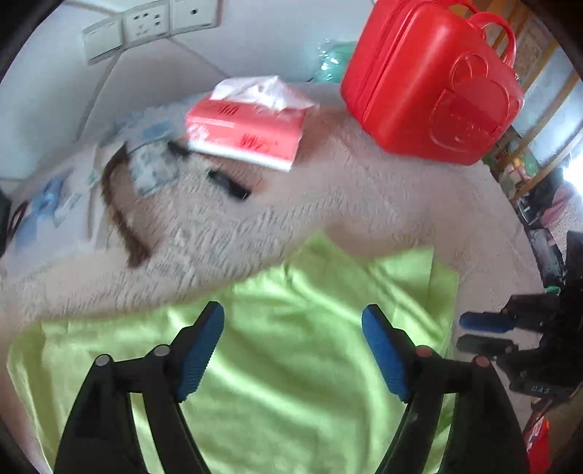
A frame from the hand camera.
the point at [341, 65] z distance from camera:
360 mm
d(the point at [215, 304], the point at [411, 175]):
302 mm
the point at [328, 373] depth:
154 mm
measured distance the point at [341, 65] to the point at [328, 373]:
540 mm
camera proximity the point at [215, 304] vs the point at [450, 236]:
the point at [215, 304]
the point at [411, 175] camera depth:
277 mm
